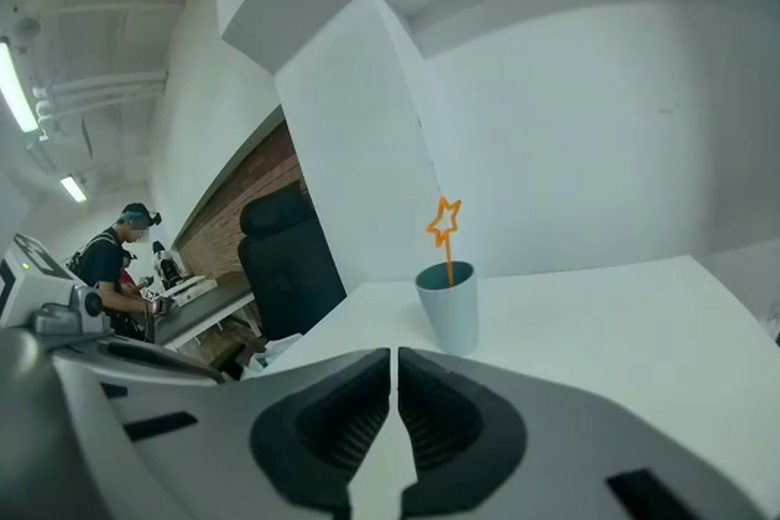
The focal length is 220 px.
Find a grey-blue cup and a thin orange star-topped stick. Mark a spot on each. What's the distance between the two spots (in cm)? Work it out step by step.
Grey-blue cup: at (452, 309), depth ≈ 24.9 cm
Thin orange star-topped stick: at (442, 236), depth ≈ 19.0 cm
Difference in the image plane ≈ 8.8 cm
Depth difference = 24.9 − 19.0 = 5.9 cm
Distance = √(difference in the image plane² + depth difference²) = √(8.8² + 5.9²) = 10.6 cm
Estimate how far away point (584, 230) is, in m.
0.462
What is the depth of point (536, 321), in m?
0.287
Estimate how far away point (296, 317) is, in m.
0.823
